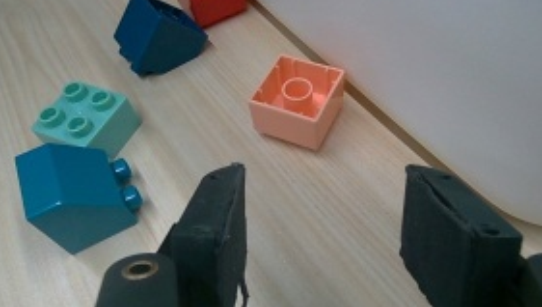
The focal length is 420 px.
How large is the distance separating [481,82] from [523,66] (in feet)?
0.052

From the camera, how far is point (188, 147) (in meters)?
0.196

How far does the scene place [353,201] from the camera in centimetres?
17.0

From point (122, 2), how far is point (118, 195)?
0.157m

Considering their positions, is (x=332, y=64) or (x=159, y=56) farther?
(x=159, y=56)

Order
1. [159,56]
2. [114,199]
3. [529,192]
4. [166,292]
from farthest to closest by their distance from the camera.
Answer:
[159,56], [114,199], [529,192], [166,292]

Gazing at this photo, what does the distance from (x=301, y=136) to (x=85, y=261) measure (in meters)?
0.101

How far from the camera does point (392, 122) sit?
191mm

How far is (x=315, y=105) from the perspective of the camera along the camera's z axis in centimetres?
18.4

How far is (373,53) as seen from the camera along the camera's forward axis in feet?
0.537

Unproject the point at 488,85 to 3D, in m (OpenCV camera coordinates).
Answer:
(0.064, -0.020, 0.121)

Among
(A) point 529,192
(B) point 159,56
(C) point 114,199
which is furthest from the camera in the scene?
(B) point 159,56

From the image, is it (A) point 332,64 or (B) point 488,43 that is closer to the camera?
(B) point 488,43

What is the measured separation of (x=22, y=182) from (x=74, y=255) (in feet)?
0.117

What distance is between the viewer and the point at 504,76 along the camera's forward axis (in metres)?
0.115

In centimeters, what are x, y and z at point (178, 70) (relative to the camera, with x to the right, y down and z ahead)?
(-4.9, -4.4, 22.8)

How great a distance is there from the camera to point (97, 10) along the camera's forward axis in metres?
0.269

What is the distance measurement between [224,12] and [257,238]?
0.140 meters

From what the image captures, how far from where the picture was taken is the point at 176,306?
6.0 cm

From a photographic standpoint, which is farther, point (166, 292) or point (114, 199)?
point (114, 199)

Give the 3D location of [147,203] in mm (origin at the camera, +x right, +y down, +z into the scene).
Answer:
(-52, 22, 180)

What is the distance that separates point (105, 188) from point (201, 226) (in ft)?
0.353

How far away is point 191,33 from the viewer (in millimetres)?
221
